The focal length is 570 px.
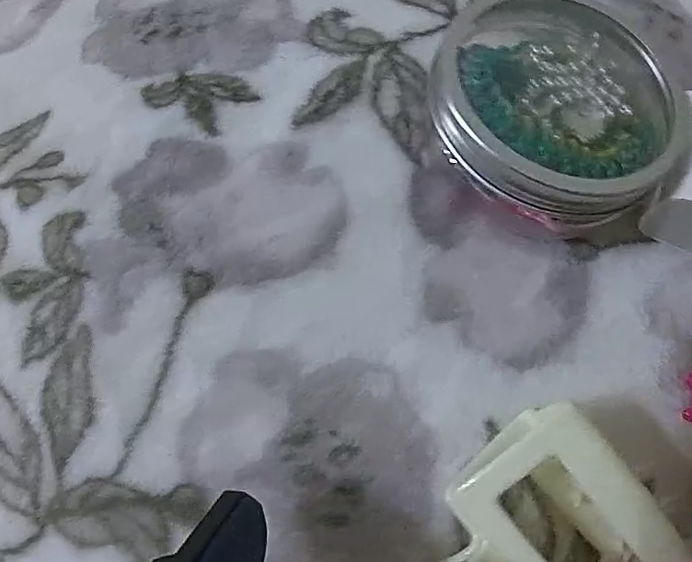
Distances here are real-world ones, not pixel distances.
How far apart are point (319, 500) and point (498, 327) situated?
0.063 meters

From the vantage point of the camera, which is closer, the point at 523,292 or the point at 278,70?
the point at 523,292

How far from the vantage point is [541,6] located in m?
0.137

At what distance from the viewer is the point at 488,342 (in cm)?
14.1

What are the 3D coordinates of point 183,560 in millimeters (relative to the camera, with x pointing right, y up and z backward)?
(-30, -46, -87)

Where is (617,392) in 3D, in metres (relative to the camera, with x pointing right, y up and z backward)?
(0.072, -0.030, -0.137)

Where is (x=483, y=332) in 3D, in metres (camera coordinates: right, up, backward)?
(0.035, -0.013, -0.142)

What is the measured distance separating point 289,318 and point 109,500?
67 mm

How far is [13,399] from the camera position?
0.137 meters

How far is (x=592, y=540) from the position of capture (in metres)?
0.122

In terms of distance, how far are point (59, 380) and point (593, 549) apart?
0.149 metres

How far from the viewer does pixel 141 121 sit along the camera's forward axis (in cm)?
16.1

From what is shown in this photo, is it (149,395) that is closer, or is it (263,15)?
(149,395)

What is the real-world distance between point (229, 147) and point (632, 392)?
0.132 metres

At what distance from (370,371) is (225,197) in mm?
62

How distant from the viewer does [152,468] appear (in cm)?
13.2

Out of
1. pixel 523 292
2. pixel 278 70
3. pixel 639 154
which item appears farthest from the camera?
pixel 278 70

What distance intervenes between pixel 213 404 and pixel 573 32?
13.6cm

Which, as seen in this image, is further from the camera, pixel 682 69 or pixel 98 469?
pixel 682 69

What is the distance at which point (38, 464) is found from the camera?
132 millimetres

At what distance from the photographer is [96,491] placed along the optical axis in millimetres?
130

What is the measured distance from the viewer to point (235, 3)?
0.175 meters

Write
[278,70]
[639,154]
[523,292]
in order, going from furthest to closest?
[278,70] → [523,292] → [639,154]
